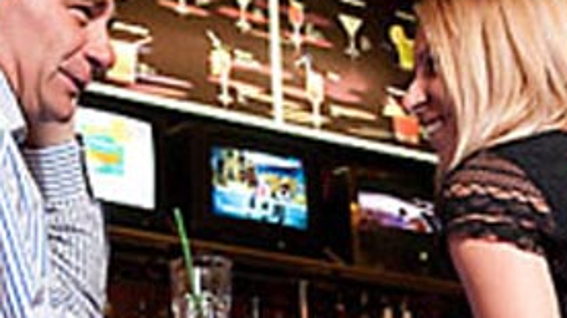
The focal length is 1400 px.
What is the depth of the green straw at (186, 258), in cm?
223.5
